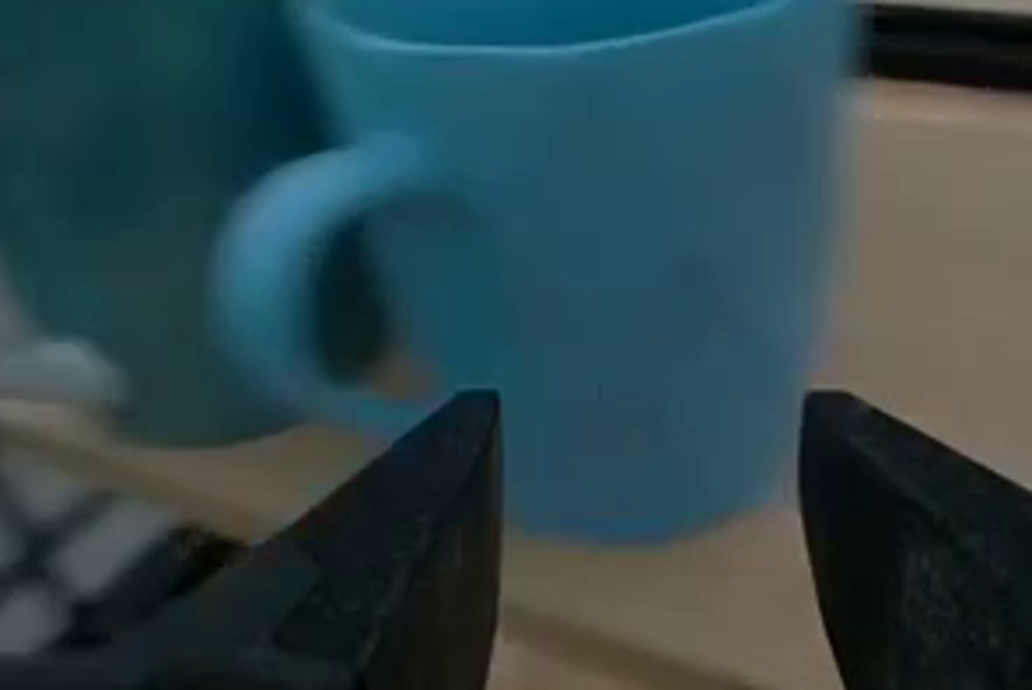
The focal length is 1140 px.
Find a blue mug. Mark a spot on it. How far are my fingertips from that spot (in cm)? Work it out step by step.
Where the fingertips would meet: at (673, 455), depth ≈ 11.0 cm
Blue mug: at (585, 267), depth ≈ 16.4 cm
Ahead = object depth - fingertip depth = 16.4 - 11.0 = 5.4 cm
Right of the fingertips ≈ -0.8 cm
Down from the fingertips ≈ -1.7 cm
Total distance = √(ahead² + right² + down²) = √(5.4² + (-0.8)² + (-1.7)²) = 5.7 cm
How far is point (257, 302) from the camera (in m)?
0.148
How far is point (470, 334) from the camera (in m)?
0.176
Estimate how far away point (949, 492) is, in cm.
8.3
